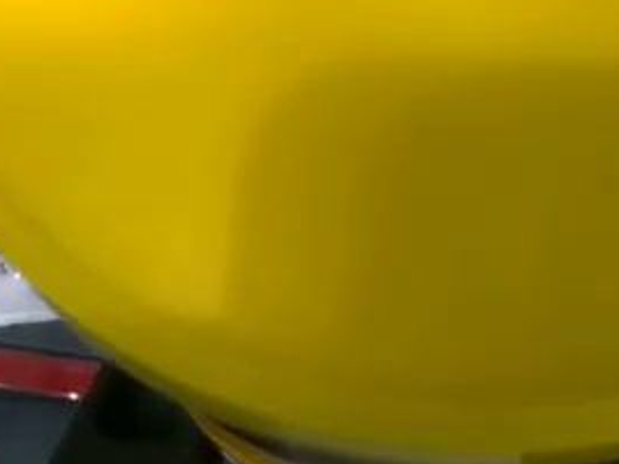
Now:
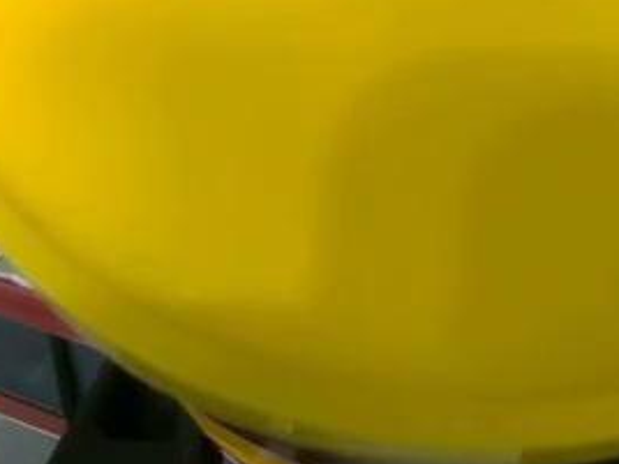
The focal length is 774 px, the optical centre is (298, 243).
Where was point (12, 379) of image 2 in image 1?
out of view
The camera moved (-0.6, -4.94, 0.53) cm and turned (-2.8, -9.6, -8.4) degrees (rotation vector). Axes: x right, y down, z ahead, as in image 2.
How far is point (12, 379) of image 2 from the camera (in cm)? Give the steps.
In image 1: out of view, so can't triangulate
Depth by eye ~ 111.6 cm
